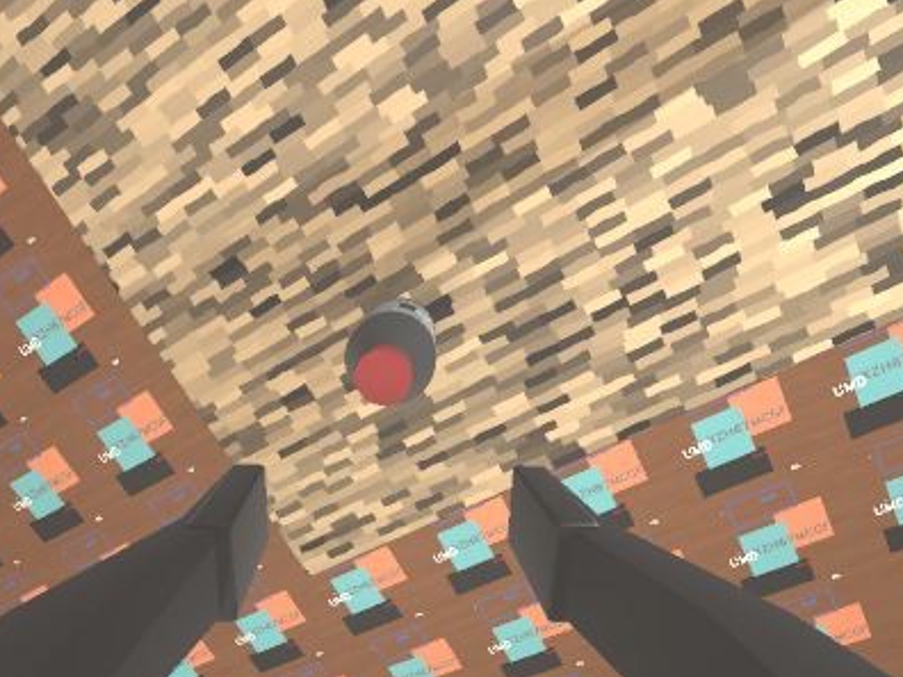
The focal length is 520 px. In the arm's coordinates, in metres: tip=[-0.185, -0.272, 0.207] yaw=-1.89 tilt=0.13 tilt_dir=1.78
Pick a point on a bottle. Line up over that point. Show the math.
Bottle: pixel (388, 363)
Going straight down, the gripper lands at: (410, 380)
Offset right in the image ≈ -0.011 m
Offset up in the image ≈ 0.009 m
Image right, in the arm's axes = (cos(yaw), sin(yaw)) = (cos(-1.89), sin(-1.89)) = (-0.314, -0.949)
Image up, in the arm's axes = (-sin(yaw), cos(yaw)) = (0.949, -0.314)
Move = offset right · image right + offset up · image up = -0.011 · (-0.314, -0.949) + 0.009 · (0.949, -0.314) = (0.012, 0.008) m
Goal = tip + move = (-0.185, -0.272) + (0.012, 0.008) = (-0.173, -0.264) m
Distance to move = √(0.012² + 0.008²) = 0.014 m
Lined up before moving (within 0.02 m)? 0.014 < 0.02, so yes
